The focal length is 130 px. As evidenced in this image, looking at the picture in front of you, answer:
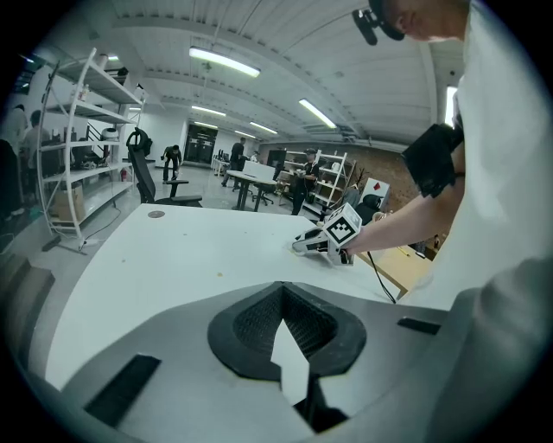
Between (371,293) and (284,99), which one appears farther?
(284,99)

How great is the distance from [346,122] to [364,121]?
0.45 meters

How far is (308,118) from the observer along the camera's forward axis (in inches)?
139.05

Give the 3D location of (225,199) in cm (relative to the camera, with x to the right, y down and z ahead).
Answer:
(-130.6, -49.3, 304.8)

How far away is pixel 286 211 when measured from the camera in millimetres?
3472

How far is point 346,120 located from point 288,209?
108.10 inches

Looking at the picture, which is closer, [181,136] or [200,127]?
[181,136]

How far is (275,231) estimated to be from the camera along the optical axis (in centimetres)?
49.5

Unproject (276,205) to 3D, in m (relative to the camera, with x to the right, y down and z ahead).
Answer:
(-0.066, -0.404, 3.727)

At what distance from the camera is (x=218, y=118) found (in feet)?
15.68

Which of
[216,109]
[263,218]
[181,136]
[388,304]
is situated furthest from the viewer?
[181,136]

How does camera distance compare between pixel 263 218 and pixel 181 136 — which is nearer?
pixel 263 218

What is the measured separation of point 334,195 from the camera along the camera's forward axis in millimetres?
3901

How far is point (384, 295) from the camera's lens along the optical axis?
11.51 inches

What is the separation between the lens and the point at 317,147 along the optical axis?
4580mm

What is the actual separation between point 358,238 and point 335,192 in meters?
4.02

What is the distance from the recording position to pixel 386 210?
2.77m

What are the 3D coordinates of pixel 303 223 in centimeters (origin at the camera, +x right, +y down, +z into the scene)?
(12.7, 2.2, 66.9)

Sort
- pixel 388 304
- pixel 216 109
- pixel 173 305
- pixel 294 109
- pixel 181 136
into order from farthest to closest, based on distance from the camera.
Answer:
1. pixel 181 136
2. pixel 216 109
3. pixel 294 109
4. pixel 388 304
5. pixel 173 305

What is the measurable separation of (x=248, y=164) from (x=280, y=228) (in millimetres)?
2073

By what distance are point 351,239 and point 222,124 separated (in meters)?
7.18

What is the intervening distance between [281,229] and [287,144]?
6.41 meters

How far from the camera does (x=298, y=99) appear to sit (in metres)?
2.56
